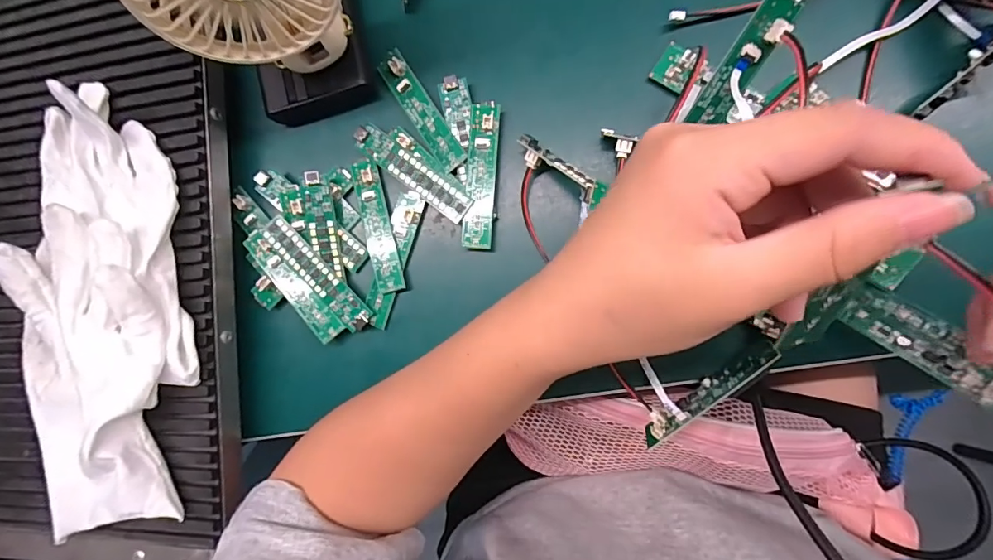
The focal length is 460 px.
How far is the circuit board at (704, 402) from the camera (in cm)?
24.5
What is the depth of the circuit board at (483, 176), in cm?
26.8
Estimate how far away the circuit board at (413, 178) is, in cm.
27.7
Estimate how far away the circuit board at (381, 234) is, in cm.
28.2
